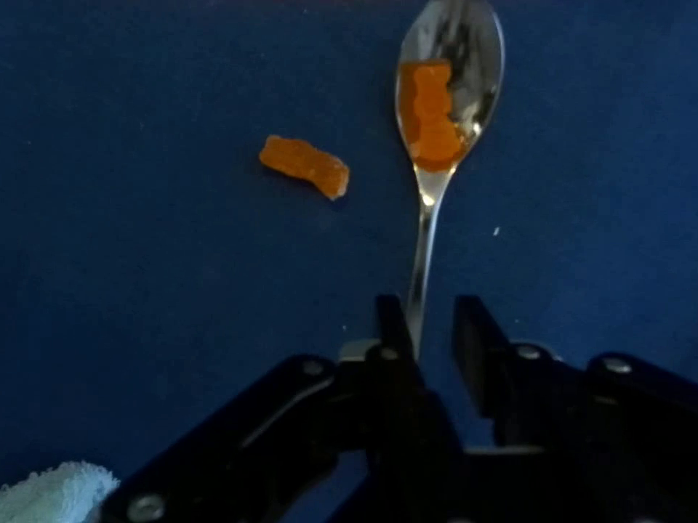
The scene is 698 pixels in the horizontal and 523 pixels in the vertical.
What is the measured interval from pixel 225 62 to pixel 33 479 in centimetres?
17.5

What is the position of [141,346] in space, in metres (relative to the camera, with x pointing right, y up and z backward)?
(-0.078, -0.032, -0.199)

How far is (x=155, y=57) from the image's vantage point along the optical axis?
0.587 ft

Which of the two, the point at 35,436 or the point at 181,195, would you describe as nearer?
the point at 181,195

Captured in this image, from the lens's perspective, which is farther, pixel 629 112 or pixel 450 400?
pixel 450 400

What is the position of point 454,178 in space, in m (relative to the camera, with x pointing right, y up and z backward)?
(0.036, 0.029, -0.185)

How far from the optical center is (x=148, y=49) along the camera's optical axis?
0.178 meters

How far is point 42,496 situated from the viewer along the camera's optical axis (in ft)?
0.623

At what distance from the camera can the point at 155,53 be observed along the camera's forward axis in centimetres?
17.8

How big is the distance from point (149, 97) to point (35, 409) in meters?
0.129

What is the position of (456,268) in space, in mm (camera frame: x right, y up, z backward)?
(38, -3, -192)

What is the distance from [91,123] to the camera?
0.183 m

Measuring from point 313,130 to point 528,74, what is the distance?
74mm

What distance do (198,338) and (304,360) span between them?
90mm

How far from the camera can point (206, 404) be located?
8.01 inches

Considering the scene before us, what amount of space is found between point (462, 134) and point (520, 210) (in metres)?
0.034

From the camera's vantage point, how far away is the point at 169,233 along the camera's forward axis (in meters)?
0.190

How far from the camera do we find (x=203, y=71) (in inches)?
7.06

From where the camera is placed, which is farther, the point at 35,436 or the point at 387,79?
the point at 35,436

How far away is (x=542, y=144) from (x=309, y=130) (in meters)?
0.079

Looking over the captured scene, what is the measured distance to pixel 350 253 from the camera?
0.191 m
